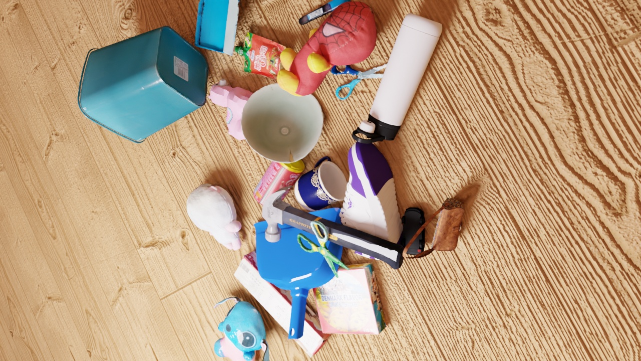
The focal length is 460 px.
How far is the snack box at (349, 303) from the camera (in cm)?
98.7
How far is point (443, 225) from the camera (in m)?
0.758
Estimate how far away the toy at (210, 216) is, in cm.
111.1
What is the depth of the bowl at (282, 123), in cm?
97.0
